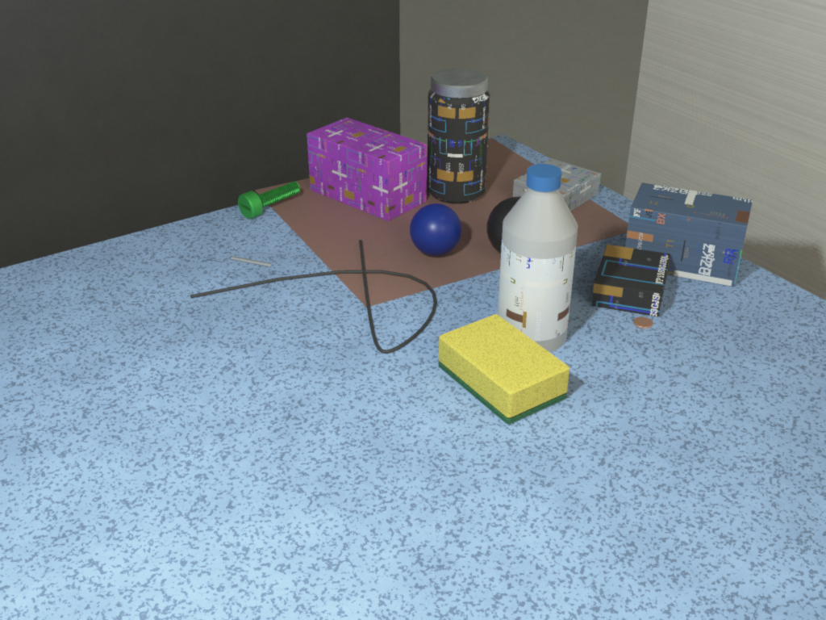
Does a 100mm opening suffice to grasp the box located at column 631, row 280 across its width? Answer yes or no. Yes.
